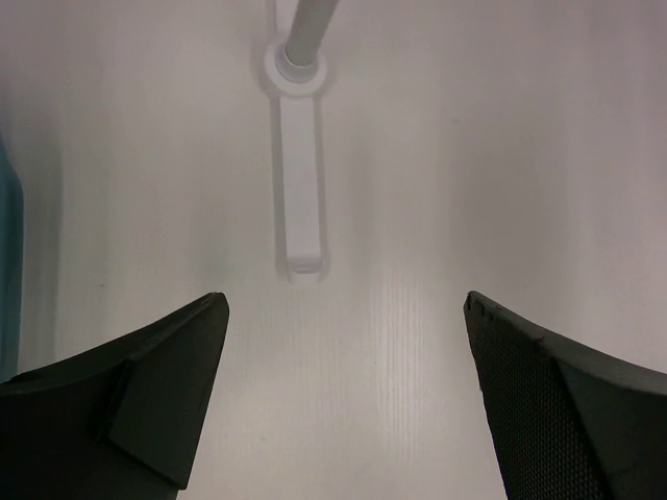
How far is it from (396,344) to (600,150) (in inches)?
11.75

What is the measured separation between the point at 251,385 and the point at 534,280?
0.943ft

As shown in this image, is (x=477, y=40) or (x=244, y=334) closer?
(x=244, y=334)

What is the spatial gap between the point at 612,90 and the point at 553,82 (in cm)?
7.1

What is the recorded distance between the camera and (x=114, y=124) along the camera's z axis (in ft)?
1.095

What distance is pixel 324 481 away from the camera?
0.355 meters

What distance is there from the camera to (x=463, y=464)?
0.381 metres

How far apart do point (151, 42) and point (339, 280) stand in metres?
0.260

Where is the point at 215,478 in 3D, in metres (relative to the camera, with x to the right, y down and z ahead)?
(-0.104, 0.191, 0.338)

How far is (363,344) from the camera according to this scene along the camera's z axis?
36.7 cm

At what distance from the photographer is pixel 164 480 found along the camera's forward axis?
10.0 cm

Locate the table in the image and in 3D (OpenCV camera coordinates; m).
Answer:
(417, 156), at (0.074, -0.089, 0.384)

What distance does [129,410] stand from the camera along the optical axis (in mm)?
85

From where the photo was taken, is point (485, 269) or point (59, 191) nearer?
point (59, 191)

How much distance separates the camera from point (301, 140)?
0.345 m

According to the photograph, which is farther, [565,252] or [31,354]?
[565,252]

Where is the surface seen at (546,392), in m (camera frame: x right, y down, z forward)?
(0.045, 0.031, 0.088)

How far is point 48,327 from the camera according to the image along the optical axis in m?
0.319
